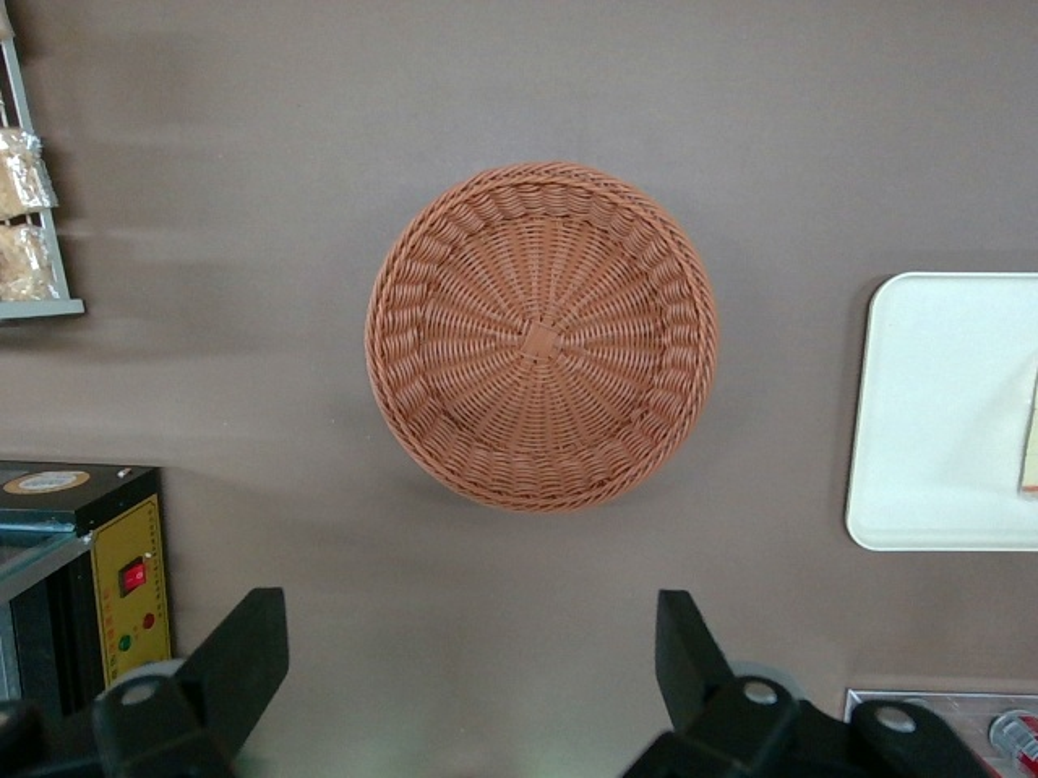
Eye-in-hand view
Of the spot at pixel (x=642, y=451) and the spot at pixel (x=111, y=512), the spot at pixel (x=111, y=512) is higher.
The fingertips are 42.9 cm off the table.
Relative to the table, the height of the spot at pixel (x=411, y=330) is 2.2 cm.
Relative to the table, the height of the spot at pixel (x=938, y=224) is 0.0 cm.
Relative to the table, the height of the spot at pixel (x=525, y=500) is 5.3 cm.
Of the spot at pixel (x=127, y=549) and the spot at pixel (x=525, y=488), the spot at pixel (x=525, y=488) is lower.
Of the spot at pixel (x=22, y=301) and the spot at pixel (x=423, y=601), the spot at pixel (x=22, y=301) is higher.
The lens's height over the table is 57.9 cm.
